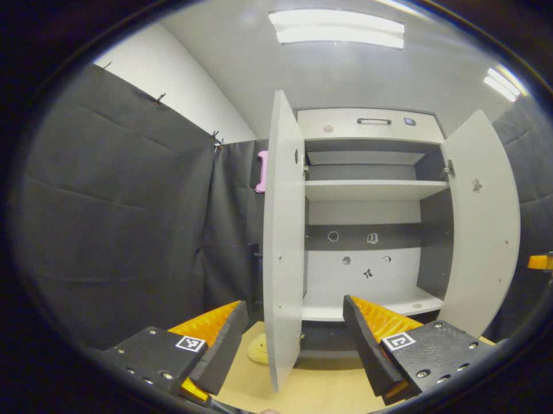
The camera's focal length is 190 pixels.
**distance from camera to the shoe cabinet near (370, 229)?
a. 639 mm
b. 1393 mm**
a

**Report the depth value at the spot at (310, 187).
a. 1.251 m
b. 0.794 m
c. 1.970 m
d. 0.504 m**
d

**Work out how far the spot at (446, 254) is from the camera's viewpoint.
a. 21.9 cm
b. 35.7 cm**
b

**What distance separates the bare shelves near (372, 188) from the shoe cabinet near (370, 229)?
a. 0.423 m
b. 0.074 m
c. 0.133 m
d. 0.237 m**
d

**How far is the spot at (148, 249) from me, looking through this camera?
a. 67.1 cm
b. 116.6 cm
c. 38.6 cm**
a

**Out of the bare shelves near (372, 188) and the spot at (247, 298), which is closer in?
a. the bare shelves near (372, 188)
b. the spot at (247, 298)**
a

